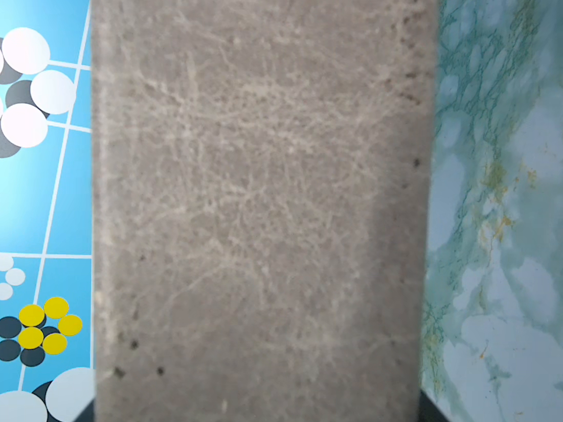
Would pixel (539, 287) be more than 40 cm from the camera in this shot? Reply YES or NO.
NO

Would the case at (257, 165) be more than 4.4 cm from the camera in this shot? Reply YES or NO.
YES

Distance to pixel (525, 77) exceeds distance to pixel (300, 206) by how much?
20.2 cm

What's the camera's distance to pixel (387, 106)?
6.1 cm

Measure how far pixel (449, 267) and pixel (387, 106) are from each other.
29.8 cm

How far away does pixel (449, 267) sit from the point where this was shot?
32.3 cm

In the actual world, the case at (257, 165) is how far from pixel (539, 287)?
27.0 cm

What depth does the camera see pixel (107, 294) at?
6.0 cm

